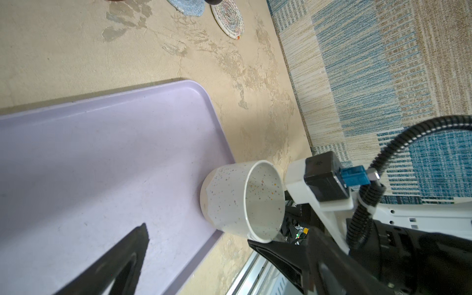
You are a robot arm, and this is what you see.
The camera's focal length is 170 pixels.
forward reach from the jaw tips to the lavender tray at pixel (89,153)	0.085 m.
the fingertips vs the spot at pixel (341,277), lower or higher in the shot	Higher.
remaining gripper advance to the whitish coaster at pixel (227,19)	0.383 m.
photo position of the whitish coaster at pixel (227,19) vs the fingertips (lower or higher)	Higher.
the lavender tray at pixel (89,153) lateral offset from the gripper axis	0.137 m left.
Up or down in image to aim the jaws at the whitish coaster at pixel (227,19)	Up.
